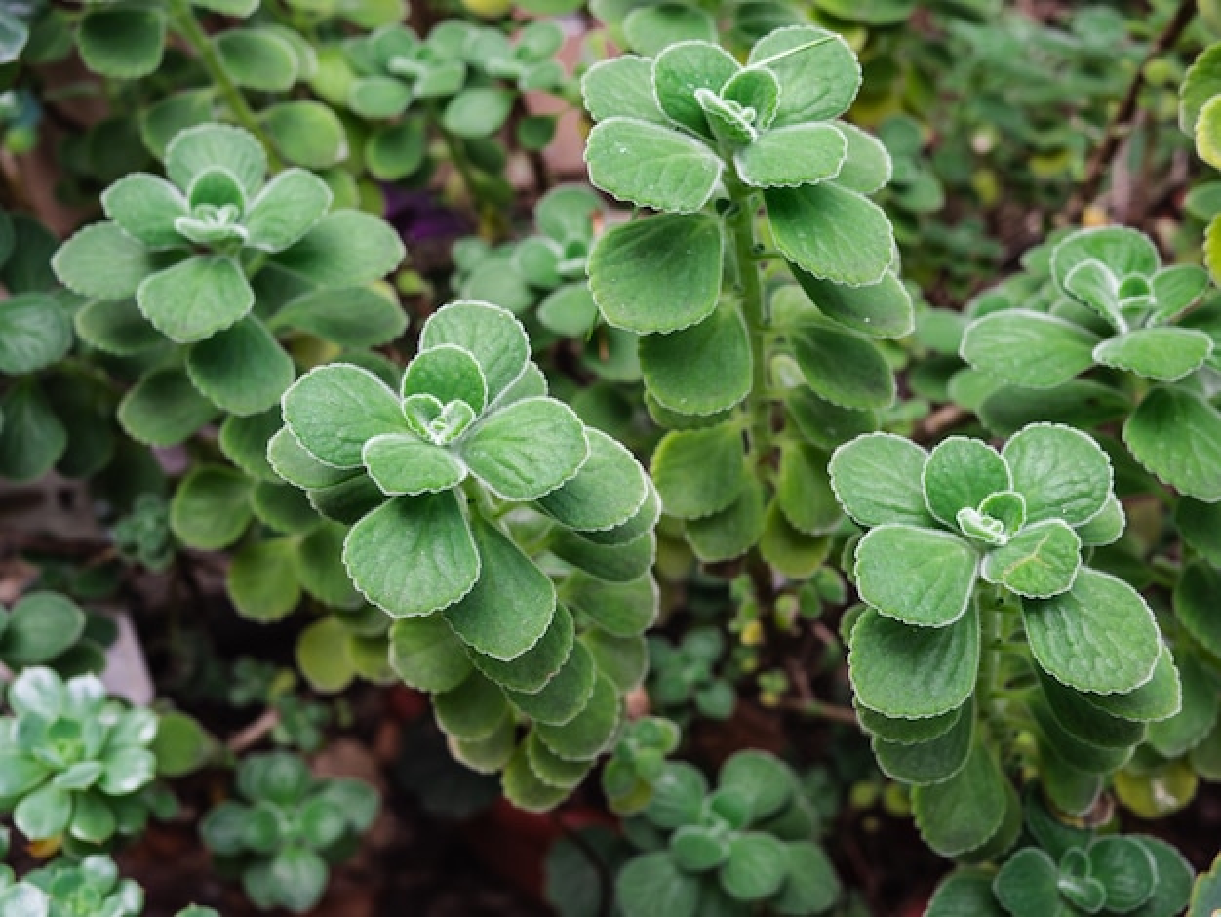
the cuban oregano plant @ (x=742, y=272) camera range (millimetres): 614
the green leaf @ (x=502, y=599) camera range (millimetres): 555
width of the cuban oregano plant @ (x=742, y=272) (millimetres): 94
estimated width of the green leaf @ (x=502, y=599) (millimetres): 38
estimated width of the green stem @ (x=751, y=313) (millimetres): 8
